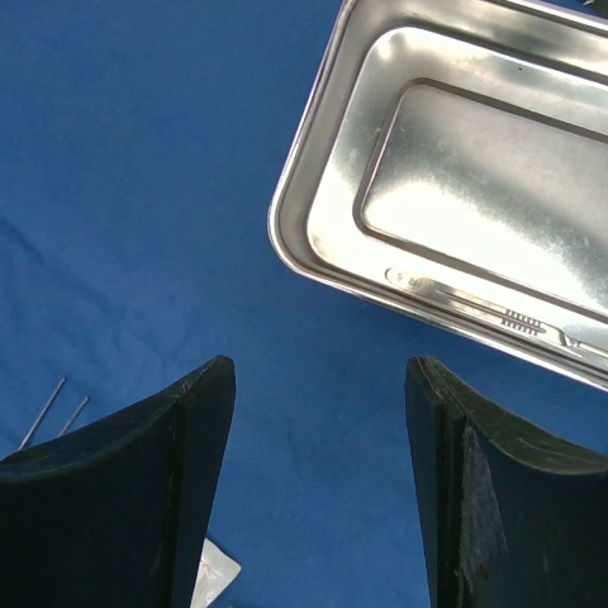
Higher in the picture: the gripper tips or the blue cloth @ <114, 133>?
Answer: The blue cloth @ <114, 133>.
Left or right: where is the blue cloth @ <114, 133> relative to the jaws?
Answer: Left.
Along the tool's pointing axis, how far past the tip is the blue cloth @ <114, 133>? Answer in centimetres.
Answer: 20.2 centimetres.
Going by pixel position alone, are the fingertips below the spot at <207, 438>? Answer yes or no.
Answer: No.
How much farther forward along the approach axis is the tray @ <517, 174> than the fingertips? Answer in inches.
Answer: 5.8 inches.
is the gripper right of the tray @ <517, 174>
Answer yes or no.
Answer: No.
